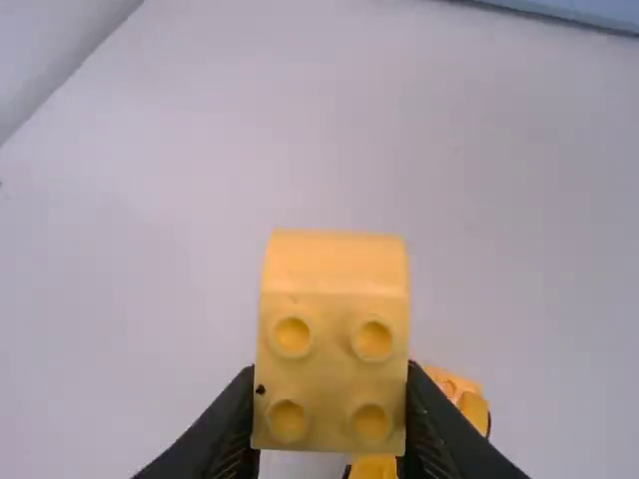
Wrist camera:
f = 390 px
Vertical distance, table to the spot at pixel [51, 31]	0.9 in
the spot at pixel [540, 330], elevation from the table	0.0 in
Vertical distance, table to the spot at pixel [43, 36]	0.9 in
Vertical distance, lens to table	9.4 in
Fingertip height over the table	5.5 in
